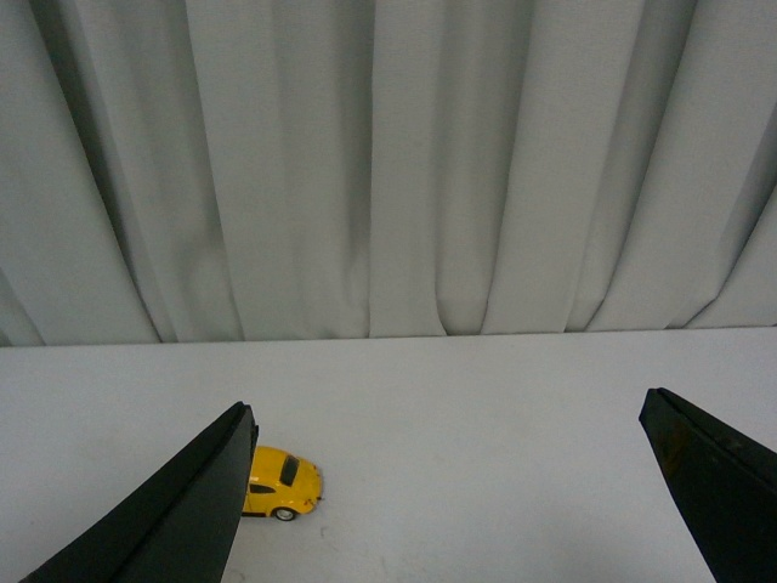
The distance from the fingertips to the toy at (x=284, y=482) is 10.7 in.
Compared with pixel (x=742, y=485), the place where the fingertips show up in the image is higher.
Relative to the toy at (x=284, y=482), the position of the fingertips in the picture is higher.
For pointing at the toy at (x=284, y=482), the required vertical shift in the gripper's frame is down.
